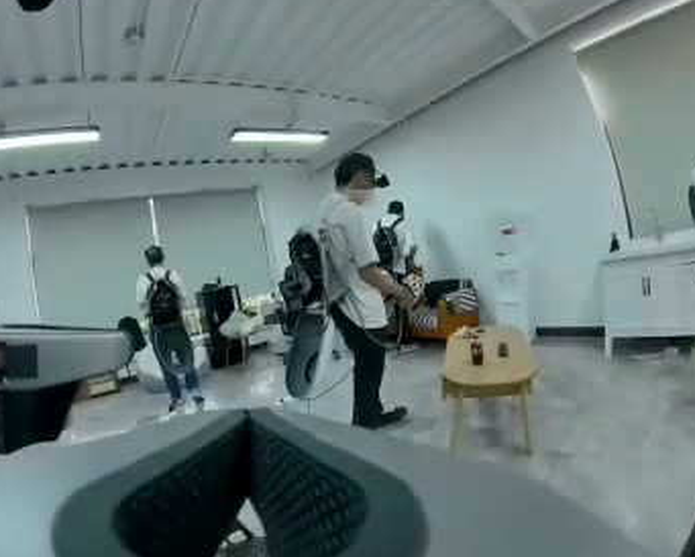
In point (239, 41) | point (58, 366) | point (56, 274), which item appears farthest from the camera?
point (56, 274)

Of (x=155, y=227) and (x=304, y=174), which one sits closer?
(x=155, y=227)

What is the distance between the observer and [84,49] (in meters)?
1.24

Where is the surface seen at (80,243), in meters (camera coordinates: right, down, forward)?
(-3.495, -0.436, 3.024)

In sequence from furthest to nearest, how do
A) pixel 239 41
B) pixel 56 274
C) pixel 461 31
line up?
pixel 56 274, pixel 461 31, pixel 239 41

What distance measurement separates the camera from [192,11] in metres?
1.39

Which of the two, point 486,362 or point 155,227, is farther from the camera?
point 155,227

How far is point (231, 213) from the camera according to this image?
177.05 inches

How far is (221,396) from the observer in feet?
9.08

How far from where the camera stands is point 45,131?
150.3 cm

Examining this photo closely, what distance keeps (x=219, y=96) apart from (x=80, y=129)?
1.28 meters

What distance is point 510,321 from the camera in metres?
3.15

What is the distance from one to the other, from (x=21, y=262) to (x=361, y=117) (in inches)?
187.65

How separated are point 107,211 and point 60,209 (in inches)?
26.44

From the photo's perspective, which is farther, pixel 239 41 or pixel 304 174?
pixel 304 174

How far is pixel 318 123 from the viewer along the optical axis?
3828mm

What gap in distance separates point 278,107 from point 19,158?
3064 millimetres

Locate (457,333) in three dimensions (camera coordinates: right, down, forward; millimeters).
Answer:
(825, 405, 2344)

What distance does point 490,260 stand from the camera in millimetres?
3404

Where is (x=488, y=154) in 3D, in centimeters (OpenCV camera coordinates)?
(158.1, -130.2, 324.7)

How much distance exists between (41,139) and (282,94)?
2.35 meters

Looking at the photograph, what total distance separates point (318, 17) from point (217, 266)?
138.46 inches

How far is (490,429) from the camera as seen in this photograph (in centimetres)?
185.3
